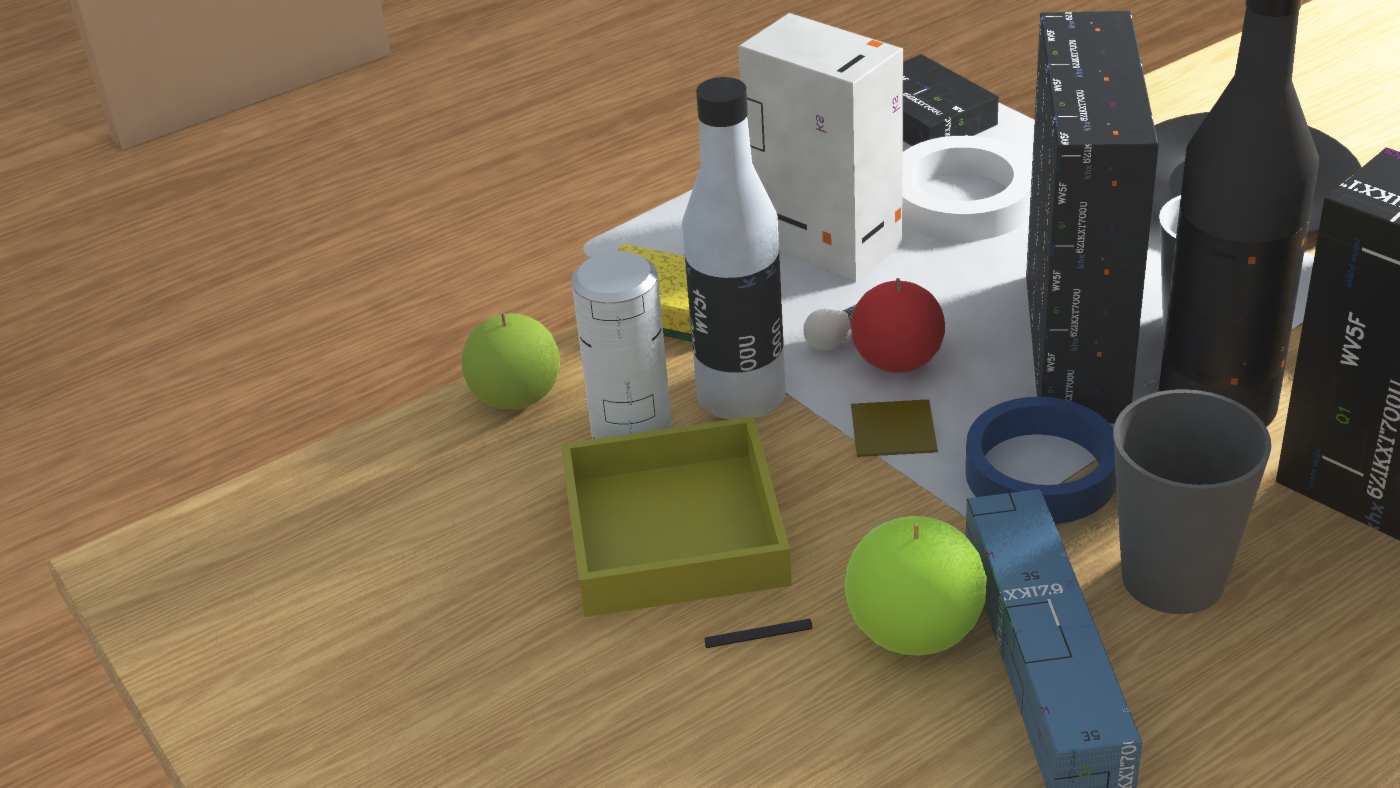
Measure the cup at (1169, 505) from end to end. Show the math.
Real size: about 12.6 cm
Endpoints: (1138, 600), (1208, 392)
Apparent size = sqrt((1208 - 1138)^2 + (600 - 392)^2) = 219 px
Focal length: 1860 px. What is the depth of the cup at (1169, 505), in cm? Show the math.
Distance = focal length * real size / apparent size = 1860 * 12.6 / 219 = 107.0 cm
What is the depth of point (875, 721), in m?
1.02
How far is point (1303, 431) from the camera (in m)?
1.11
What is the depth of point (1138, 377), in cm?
123.4
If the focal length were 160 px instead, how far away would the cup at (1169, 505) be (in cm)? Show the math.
Distance = focal length * real size / apparent size = 160 * 12.6 / 219 = 9.2 cm
